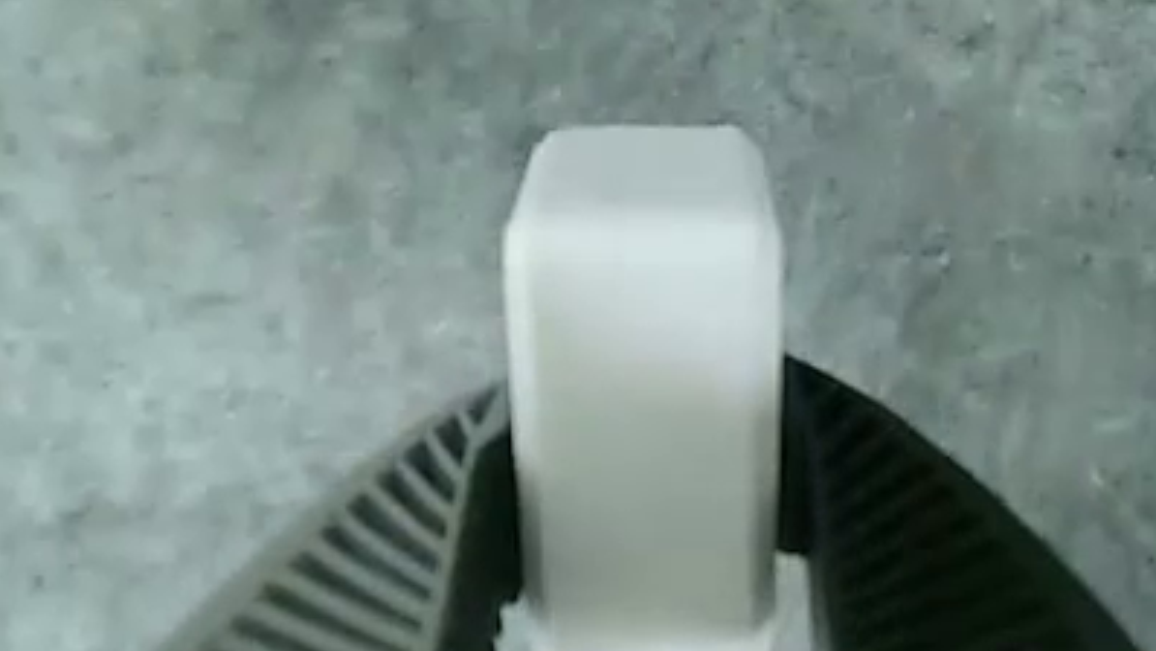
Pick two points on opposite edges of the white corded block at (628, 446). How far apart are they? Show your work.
True span ≈ 2.3 cm
Endpoints: (512, 446), (776, 446)
Apparent span = 776 - 512 = 264 px
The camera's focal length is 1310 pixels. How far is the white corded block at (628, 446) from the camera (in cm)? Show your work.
Distance = focal length × true span / apparent span = 1310 × 2.3 / 264 = 11.4 cm
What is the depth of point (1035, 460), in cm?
18.4
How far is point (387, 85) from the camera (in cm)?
18.7
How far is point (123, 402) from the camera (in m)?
0.209
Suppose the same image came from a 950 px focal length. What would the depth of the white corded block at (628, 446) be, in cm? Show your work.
Distance = focal length × true span / apparent span = 950 × 2.3 / 264 = 8.3 cm
